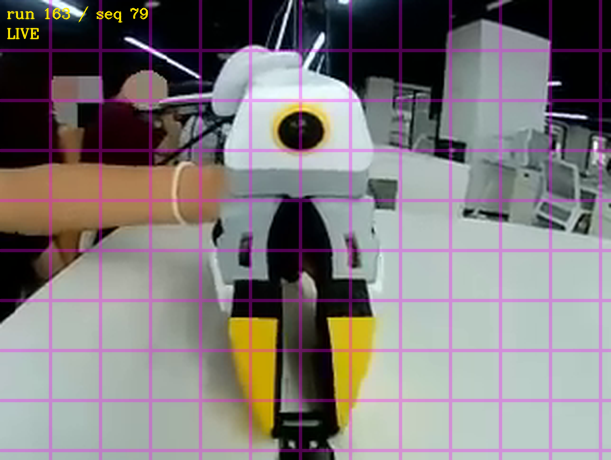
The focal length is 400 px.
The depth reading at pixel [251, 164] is 170 mm.
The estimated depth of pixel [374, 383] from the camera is 190 mm.
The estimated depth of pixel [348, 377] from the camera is 161 mm.
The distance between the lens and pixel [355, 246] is 196 mm.
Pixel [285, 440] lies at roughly 146 mm from the camera.
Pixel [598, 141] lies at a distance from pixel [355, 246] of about 6121 mm.
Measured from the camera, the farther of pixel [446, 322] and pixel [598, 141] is pixel [598, 141].
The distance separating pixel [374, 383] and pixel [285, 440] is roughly 62 mm.
